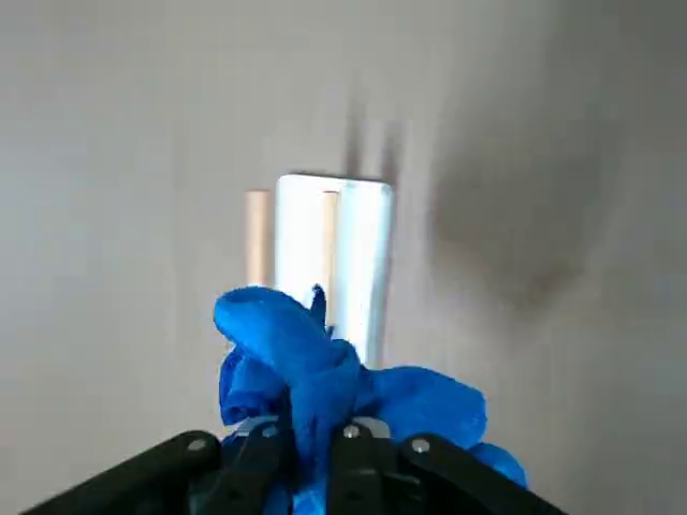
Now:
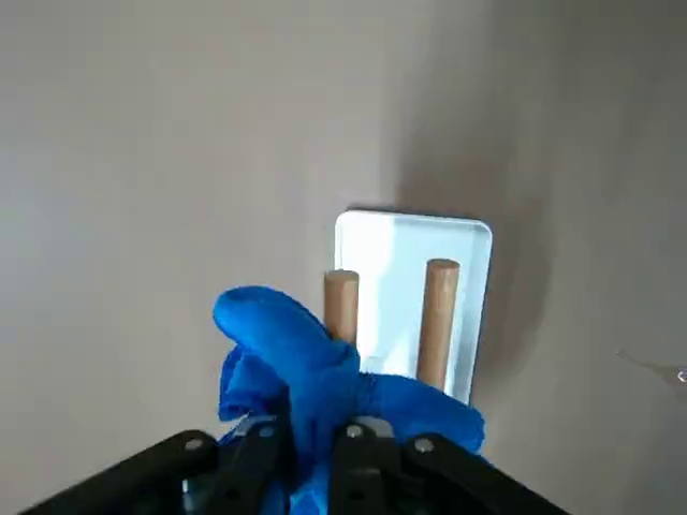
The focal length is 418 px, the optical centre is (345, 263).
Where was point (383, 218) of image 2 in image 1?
[317, 182]
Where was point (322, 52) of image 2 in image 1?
[274, 57]
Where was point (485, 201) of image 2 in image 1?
[390, 169]
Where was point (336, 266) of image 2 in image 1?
[282, 220]
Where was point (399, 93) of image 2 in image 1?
[329, 89]
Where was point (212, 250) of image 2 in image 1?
[187, 208]
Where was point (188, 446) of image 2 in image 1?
on the gripper
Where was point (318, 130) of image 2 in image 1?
[270, 115]
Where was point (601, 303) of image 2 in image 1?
[474, 247]
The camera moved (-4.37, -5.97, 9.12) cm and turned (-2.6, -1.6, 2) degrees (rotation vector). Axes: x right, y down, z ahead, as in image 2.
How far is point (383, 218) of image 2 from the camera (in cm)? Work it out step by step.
Same point in image 1: (317, 182)
Lens distortion: small
Without the rotation = (317, 182) rotated by (2.6, 1.6, -2) degrees = (325, 163)
Shift in x = 325 − 383 = -58 px
Pixels from centre = 325 − 345 = -20 px
Depth = (focal length × move right − pixels from centre × move ahead) ÷ shift = (418 × (-4.37) − (-20) × 9.12) ÷ (-58) = (-1826.66 − (-182.4)) ÷ (-58) = -1644.26 ÷ (-58) = 28.3 cm
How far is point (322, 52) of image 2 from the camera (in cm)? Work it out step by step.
Same point in image 1: (274, 57)
Lens distortion: small
Without the rotation = (274, 57) rotated by (2.6, 1.6, -2) degrees = (277, 36)
Shift in x = 277 − 322 = -45 px
Pixels from centre = 277 − 345 = -68 px
Depth = (focal length × move right − pixels from centre × move ahead) ÷ shift = (418 × (-4.37) − (-68) × 9.12) ÷ (-45) = (-1826.66 − (-620.16)) ÷ (-45) = -1206.5 ÷ (-45) = 26.8 cm
